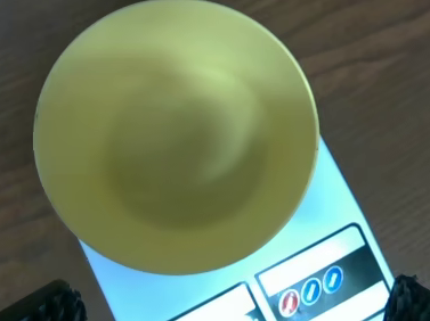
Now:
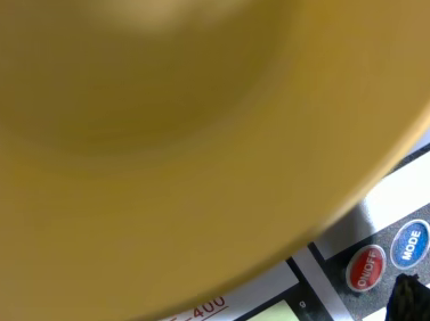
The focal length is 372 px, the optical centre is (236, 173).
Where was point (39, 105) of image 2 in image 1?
[151, 207]
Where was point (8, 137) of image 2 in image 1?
[139, 219]
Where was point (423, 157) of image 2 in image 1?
[315, 247]
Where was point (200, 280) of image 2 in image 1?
[228, 260]
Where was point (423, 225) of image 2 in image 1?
[317, 281]
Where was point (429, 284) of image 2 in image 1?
[321, 314]
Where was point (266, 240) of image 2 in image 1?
[246, 251]
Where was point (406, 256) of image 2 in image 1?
[309, 298]
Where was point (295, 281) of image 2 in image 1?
[253, 307]
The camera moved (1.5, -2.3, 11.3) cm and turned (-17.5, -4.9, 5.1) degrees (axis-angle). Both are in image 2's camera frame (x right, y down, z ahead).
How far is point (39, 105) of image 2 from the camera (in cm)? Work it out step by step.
Same point in image 1: (151, 207)
Lens distortion: small
With the camera's turn undone = (151, 207) rotated by (17.5, 4.9, -5.1) degrees = (181, 99)
Shift in x = 181 - 39 = 142 px
Pixels from centre = 181 - 236 = -55 px
Depth = (focal length * move right - pixels from centre * move ahead) / shift = (372 * 1.5 - (-55) * 11.3) / 142 = (558 - (-621.5)) / 142 = 1179.5 / 142 = 8.3 cm
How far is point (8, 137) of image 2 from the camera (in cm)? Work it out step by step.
Same point in image 1: (139, 219)
Lens distortion: small
With the camera's turn undone = (139, 219) rotated by (17.5, 4.9, -5.1) degrees = (171, 112)
Shift in x = 171 - 8 = 163 px
Pixels from centre = 171 - 236 = -65 px
Depth = (focal length * move right - pixels from centre * move ahead) / shift = (372 * 1.5 - (-65) * 11.3) / 163 = (558 - (-734.5)) / 163 = 1292.5 / 163 = 7.9 cm
